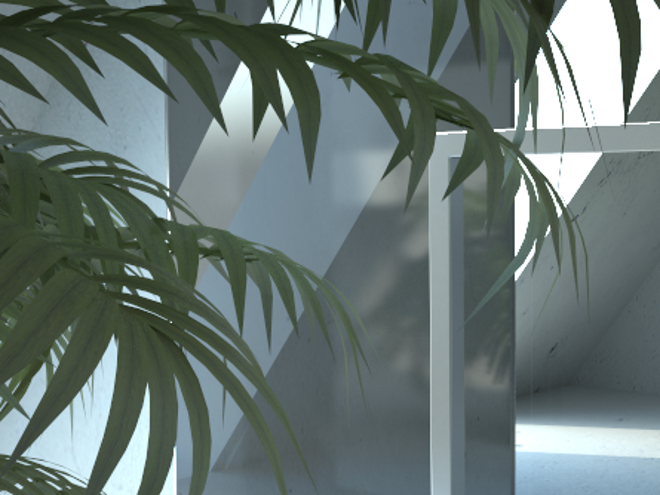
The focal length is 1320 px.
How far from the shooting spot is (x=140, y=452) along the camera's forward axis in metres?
2.14

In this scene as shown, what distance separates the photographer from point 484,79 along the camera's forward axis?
1690 mm

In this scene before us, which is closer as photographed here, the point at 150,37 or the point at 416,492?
the point at 150,37

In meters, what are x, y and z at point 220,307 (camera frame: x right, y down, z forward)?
(-0.17, 0.09, 2.01)

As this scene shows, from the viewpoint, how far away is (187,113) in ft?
6.66

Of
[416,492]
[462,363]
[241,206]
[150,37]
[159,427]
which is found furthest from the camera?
[241,206]

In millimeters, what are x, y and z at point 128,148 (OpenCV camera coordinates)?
(-327, -160, 2119)

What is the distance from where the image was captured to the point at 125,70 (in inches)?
83.2

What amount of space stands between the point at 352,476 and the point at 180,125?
0.60 metres

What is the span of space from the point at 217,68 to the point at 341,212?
0.32 metres

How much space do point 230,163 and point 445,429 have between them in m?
0.59

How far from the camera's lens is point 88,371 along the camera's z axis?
359mm

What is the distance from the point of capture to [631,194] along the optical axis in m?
1.57

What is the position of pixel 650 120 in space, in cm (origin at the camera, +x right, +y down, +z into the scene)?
(36, -14, 156)

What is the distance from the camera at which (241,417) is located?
6.53 feet

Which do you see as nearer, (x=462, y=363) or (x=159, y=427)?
(x=159, y=427)

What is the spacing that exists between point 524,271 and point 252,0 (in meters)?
0.59

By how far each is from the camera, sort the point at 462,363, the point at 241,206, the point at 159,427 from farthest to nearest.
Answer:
the point at 241,206, the point at 462,363, the point at 159,427

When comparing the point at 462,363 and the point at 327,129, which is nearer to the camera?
the point at 462,363

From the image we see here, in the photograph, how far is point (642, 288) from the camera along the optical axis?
1.57m

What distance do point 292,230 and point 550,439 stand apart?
0.48 meters

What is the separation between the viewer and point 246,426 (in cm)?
198

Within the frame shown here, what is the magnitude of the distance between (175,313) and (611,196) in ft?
4.06
